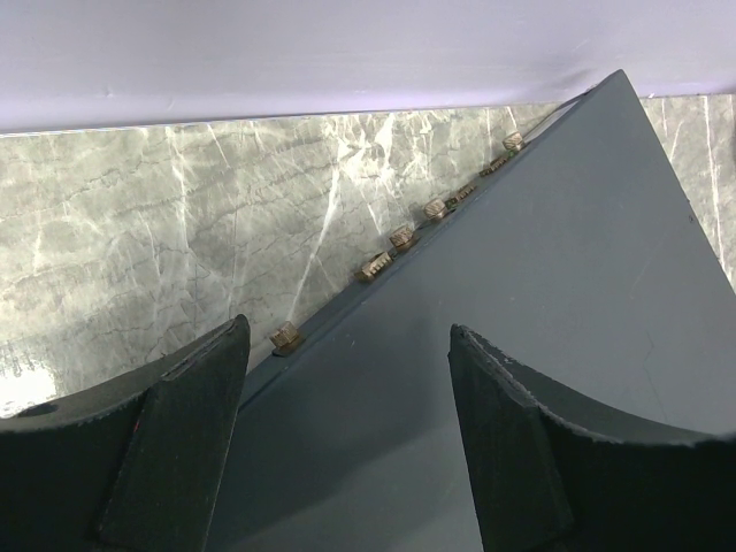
The separation between the fingertips and the large dark grey switch measures 0.13 m.
